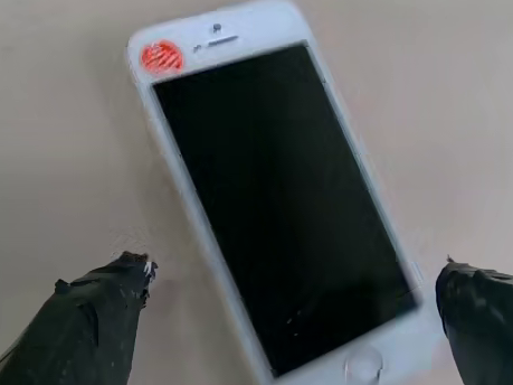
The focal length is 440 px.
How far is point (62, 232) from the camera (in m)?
0.11
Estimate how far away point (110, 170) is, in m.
0.12
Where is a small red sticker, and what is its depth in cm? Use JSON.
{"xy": [161, 56], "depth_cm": 11.8}
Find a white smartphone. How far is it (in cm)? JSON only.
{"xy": [328, 327], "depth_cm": 11.1}
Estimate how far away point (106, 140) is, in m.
0.12
